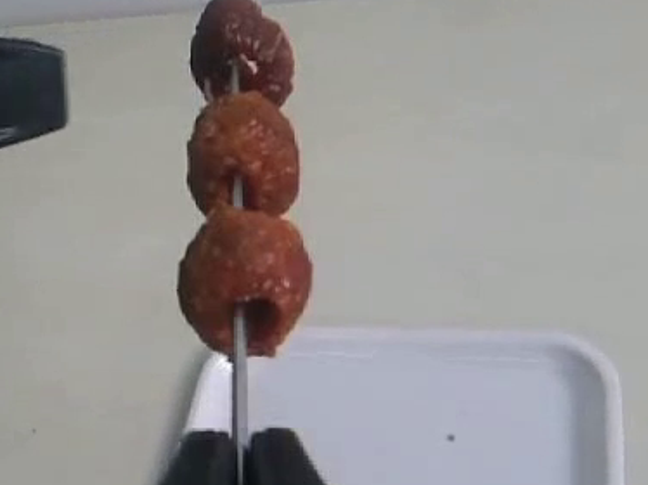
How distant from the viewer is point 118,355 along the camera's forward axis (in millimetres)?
463

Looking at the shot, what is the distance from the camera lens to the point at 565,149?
18.92 inches

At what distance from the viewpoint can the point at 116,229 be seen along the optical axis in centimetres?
53.2

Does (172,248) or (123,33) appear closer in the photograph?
(172,248)

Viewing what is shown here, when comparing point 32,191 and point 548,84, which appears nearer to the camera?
point 548,84

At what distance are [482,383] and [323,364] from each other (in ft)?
0.253

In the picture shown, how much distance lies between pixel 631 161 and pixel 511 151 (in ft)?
0.199

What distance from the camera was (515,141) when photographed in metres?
0.494

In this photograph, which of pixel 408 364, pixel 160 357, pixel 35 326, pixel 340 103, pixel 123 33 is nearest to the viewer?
pixel 408 364

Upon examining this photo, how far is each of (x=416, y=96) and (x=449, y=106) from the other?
0.024 m

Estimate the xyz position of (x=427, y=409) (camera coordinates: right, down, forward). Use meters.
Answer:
(0.046, 0.076, 0.396)

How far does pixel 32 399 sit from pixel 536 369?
0.867 feet

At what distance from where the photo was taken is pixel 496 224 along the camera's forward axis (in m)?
0.458

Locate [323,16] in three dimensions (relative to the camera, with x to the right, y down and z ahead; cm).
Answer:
(-0.1, -16.3, 62.3)

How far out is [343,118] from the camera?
0.545 meters

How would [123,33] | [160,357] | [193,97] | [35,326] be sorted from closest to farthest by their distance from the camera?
[160,357]
[35,326]
[193,97]
[123,33]

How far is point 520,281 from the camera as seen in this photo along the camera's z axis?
431 millimetres

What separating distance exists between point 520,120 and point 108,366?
0.271m

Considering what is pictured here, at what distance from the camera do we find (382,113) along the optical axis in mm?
539

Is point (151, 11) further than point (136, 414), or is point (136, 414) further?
point (151, 11)

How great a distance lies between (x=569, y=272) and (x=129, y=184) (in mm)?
283

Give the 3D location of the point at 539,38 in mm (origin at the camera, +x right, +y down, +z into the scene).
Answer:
(131, -124, 545)

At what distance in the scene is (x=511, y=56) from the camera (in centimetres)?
54.1
